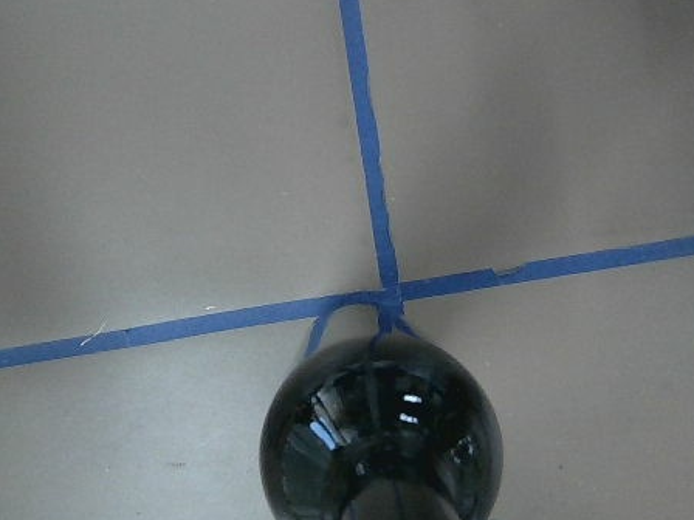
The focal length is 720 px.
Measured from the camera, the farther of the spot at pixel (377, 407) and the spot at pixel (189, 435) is the spot at pixel (189, 435).
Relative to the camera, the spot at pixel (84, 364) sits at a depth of 38.5 centimetres.
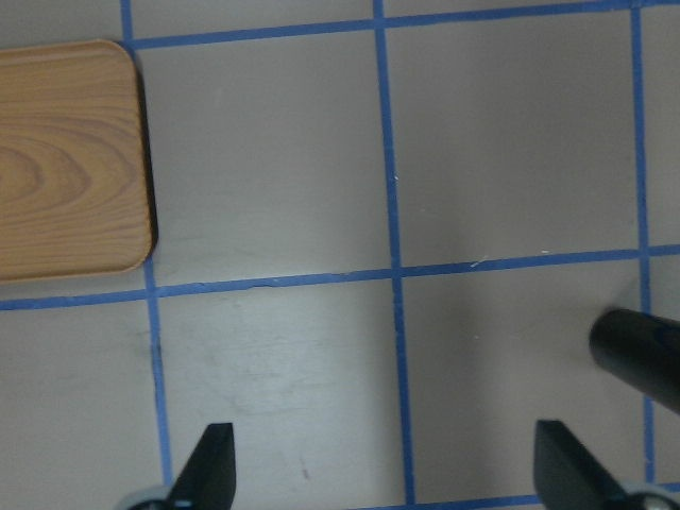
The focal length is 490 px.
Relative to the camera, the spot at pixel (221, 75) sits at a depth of 47.4 centimetres.
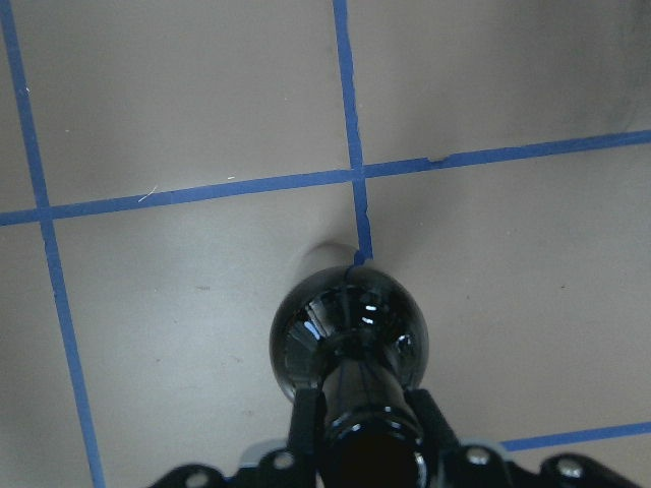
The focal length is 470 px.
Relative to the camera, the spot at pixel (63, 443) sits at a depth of 38.6 centimetres.
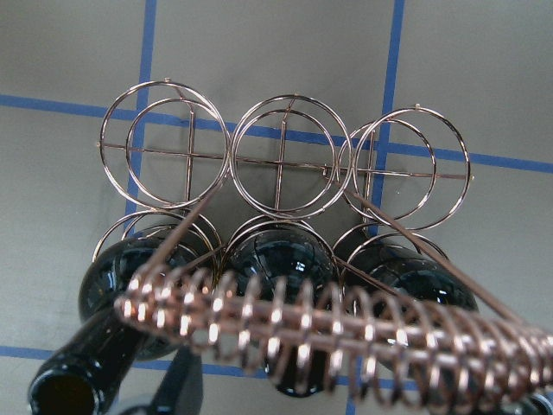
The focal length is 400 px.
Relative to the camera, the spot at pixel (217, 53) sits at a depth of 38.3 centimetres.
